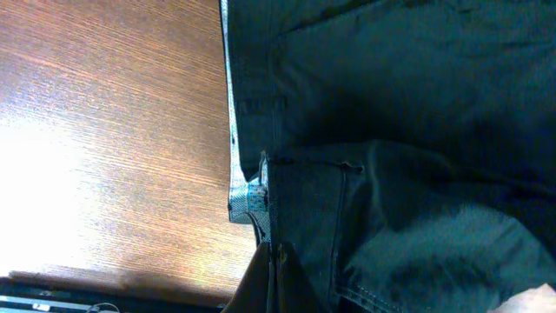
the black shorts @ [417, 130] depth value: 31.6 cm
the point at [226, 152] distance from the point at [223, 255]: 11.9 cm
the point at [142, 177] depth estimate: 28.2 cm
